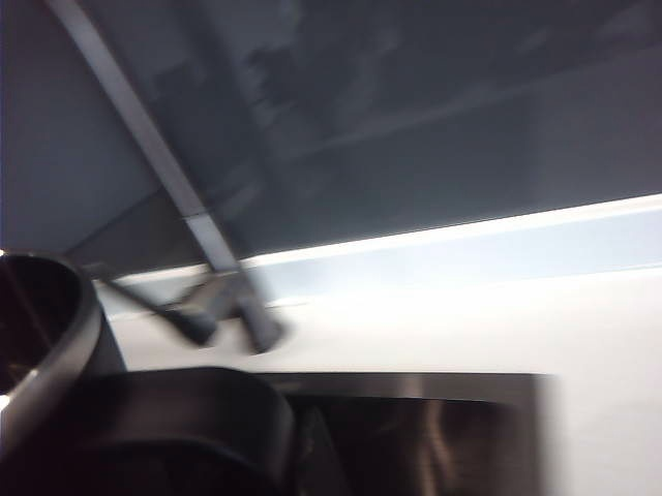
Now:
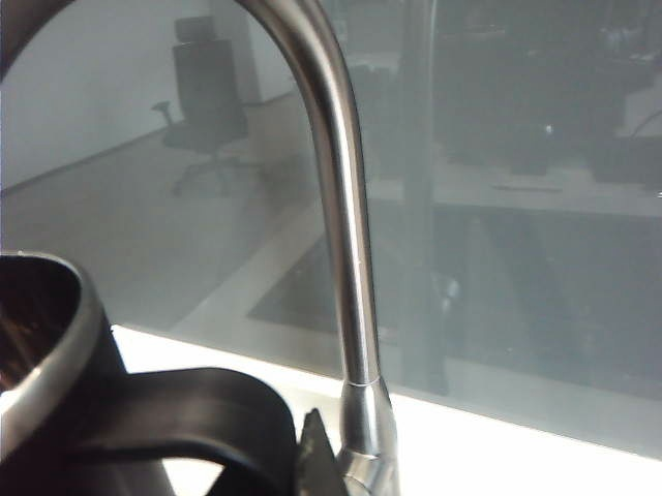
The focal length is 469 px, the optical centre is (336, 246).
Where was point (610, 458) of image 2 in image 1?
[409, 239]
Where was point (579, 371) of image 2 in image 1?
[365, 178]
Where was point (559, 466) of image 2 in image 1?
[379, 260]
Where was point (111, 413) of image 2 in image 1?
on the gripper
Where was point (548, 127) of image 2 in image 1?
out of view
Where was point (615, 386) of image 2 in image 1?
[392, 181]
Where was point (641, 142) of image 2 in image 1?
out of view
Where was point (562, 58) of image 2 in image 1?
out of view
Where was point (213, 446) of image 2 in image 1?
on the gripper
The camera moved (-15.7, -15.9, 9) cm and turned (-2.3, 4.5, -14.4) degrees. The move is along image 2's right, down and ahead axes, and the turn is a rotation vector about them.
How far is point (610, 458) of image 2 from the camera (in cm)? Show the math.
Same point in image 1: (409, 239)
Lens distortion: small
Corrected for the turn = (409, 239) rotated by (2.3, -4.5, 14.4) degrees = (374, 234)
Disparity in x = 374 - 610 = -236 px
Pixels from centre = 374 - 336 = 38 px
Depth = (focal length * move right - pixels from centre * move ahead) / disparity = (469 * (-15.7) - 38 * 9) / (-236) = (-7363.3 - 342) / (-236) = -7705.3 / (-236) = 32.6 cm
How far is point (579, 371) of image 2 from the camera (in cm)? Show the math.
Same point in image 1: (365, 178)
Lens distortion: small
Corrected for the turn = (365, 178) rotated by (2.3, -4.5, 14.4) degrees = (347, 164)
Disparity in x = 347 - 579 = -232 px
Pixels from centre = 347 - 336 = 11 px
Depth = (focal length * move right - pixels from centre * move ahead) / disparity = (469 * (-15.7) - 11 * 9) / (-232) = (-7363.3 - 99) / (-232) = -7462.3 / (-232) = 32.2 cm
